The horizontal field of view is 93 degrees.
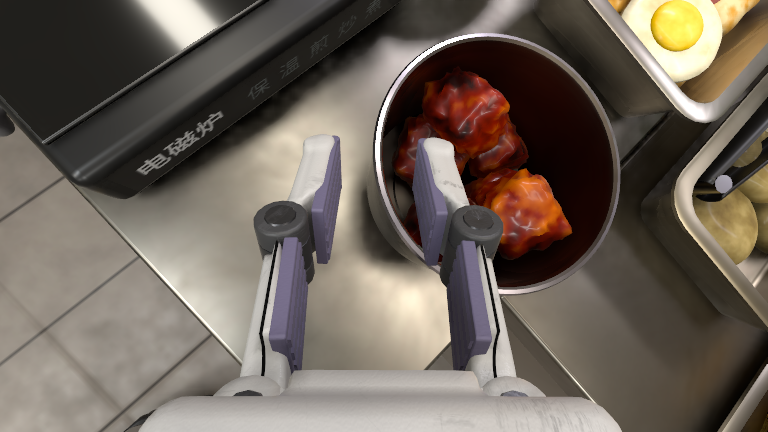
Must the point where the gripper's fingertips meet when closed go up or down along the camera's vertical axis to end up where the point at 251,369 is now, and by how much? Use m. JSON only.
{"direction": "down", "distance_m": 0.044}

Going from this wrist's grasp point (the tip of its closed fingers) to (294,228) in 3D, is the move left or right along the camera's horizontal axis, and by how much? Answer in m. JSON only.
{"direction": "left", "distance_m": 0.022}

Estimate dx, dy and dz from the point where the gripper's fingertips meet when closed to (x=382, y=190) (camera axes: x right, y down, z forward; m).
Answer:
(0.001, -0.001, 0.039)

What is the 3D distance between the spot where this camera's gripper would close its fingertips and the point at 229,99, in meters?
0.12

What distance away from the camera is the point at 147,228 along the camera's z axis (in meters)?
0.23

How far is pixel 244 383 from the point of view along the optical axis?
6.7cm

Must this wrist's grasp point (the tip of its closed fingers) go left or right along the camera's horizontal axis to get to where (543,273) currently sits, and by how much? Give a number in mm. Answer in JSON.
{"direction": "right", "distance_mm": 88}

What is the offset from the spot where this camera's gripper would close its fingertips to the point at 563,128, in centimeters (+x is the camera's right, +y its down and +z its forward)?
(11.5, -4.4, 9.5)

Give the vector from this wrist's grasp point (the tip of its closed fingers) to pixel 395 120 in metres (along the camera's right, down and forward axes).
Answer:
(0.010, -0.054, 0.115)

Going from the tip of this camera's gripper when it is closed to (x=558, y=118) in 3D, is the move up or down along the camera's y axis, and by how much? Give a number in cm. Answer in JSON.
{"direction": "up", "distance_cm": 5.0}

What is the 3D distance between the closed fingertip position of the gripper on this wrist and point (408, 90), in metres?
0.10

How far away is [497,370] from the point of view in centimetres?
8.0

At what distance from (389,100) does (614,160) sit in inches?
5.14

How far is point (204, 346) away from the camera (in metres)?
1.04

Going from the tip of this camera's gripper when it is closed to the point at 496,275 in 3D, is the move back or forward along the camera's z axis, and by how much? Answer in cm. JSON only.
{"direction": "forward", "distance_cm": 8.7}

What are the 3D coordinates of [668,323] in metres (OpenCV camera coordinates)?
(0.231, 0.087, 0.297)

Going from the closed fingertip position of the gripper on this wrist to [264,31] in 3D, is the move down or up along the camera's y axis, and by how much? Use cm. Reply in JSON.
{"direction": "up", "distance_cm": 8.8}

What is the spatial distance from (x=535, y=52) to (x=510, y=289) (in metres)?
0.13

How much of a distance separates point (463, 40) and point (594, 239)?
0.13m

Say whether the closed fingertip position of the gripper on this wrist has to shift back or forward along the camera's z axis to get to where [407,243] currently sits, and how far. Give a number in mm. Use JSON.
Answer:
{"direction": "forward", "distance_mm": 39}
